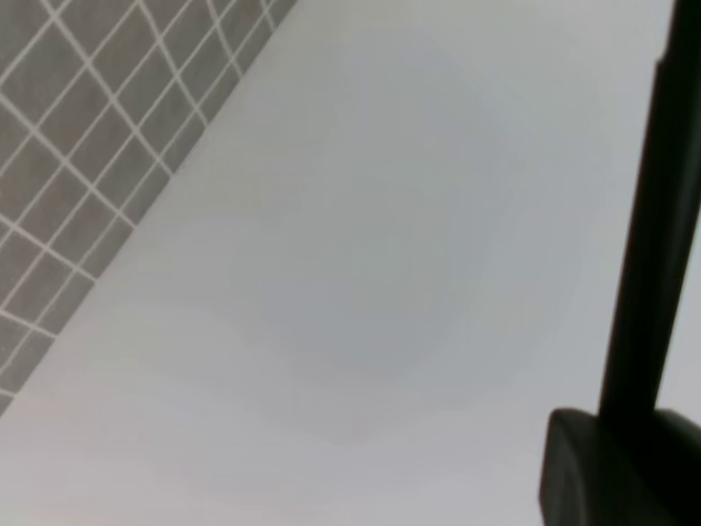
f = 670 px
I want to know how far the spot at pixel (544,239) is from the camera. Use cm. Roughly 51.1 cm from the viewpoint.
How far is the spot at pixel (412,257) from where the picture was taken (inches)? Around 20.2 in.
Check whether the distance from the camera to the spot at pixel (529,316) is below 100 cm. yes
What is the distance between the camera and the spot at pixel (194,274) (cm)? About 51.5 cm from the camera.
